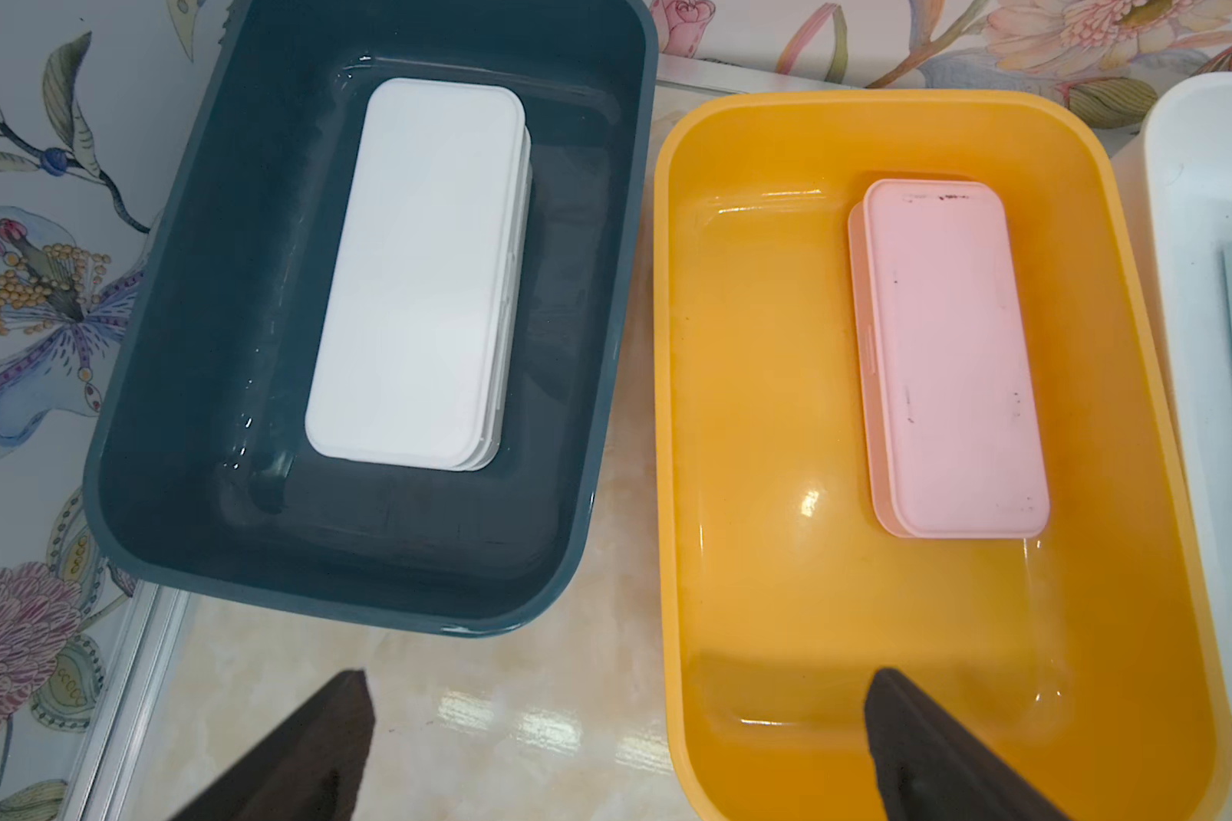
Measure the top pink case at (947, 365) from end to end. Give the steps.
True size: about 19.9 cm
Edge pixels: (929, 180), (964, 537)
Size in pixels = sqrt((964 - 929)^2 + (537 - 180)^2) = 359 px
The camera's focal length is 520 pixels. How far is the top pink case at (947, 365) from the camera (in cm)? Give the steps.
Depth = focal length * true size / size in pixels = 520 * 19.9 / 359 = 28.8 cm
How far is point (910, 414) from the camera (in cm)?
28.8
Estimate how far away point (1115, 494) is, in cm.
26.2
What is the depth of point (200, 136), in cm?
28.1
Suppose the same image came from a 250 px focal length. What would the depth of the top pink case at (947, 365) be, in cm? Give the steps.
Depth = focal length * true size / size in pixels = 250 * 19.9 / 359 = 13.9 cm
